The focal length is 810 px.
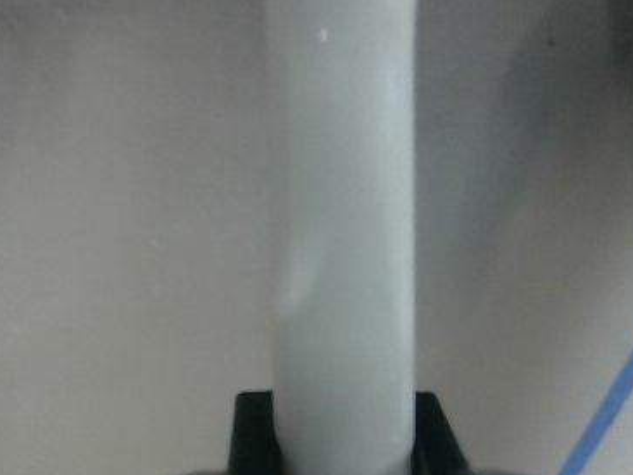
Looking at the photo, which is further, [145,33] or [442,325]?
[442,325]

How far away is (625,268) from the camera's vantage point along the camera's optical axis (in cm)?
26.5

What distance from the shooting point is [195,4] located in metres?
0.191

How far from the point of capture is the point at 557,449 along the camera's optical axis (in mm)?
297

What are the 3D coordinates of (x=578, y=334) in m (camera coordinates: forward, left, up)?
(0.273, -0.087, -0.032)

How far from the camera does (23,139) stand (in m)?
0.194

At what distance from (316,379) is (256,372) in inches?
4.63

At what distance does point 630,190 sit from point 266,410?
15.4 cm

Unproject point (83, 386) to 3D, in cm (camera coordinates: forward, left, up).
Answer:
(23.0, 6.7, -4.3)

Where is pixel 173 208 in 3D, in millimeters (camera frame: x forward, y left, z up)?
(213, 38, 8)

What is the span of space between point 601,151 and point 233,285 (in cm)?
11.4

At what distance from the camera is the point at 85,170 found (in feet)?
0.662

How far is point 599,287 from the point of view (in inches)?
10.46

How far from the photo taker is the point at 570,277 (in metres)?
0.260

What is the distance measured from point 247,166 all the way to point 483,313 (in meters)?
0.094

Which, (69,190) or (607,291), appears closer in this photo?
(69,190)

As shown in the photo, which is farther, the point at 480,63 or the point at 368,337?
the point at 480,63

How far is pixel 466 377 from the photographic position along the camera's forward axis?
268 mm

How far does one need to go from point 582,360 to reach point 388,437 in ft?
0.543

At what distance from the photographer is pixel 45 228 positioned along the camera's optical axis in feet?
0.675

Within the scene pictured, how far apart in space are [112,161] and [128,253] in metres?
0.027

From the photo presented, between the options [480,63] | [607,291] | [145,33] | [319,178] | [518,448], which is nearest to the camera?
[319,178]

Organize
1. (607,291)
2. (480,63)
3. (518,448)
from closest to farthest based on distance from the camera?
(480,63) < (607,291) < (518,448)
